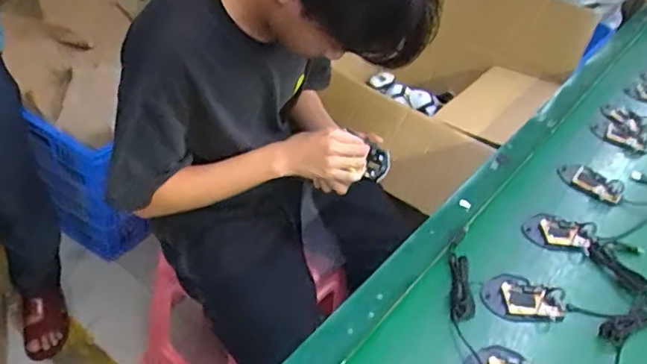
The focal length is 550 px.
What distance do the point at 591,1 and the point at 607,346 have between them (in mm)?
1254

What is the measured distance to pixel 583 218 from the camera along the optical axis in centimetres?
84.7

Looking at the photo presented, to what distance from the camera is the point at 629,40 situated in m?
1.38

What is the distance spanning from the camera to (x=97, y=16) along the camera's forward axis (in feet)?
5.44

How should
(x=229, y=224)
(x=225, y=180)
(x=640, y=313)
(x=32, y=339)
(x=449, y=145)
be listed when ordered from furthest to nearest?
(x=32, y=339)
(x=449, y=145)
(x=229, y=224)
(x=225, y=180)
(x=640, y=313)

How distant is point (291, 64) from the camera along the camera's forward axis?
0.93 metres

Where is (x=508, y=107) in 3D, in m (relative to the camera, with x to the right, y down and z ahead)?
(0.384, -0.155, 1.139)

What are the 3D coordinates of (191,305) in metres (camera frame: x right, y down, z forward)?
(-0.352, 0.328, 1.461)

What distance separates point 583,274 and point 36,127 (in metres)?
1.22

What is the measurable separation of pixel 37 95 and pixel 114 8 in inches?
15.82

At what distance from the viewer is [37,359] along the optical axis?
1324 mm

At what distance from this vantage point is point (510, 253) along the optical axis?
0.78m

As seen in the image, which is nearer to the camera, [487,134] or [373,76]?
[487,134]

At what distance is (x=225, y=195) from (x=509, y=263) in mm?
442

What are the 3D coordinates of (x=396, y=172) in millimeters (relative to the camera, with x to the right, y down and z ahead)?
(153, -19, 1144)

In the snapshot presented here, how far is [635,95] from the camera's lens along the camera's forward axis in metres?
1.14

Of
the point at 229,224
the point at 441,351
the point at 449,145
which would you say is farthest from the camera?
the point at 449,145

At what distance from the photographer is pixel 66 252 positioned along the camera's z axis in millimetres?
1580

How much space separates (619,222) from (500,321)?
0.31 meters

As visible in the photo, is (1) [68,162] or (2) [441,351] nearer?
(2) [441,351]

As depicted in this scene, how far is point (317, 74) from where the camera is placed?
1.09 metres

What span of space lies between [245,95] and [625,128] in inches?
29.01
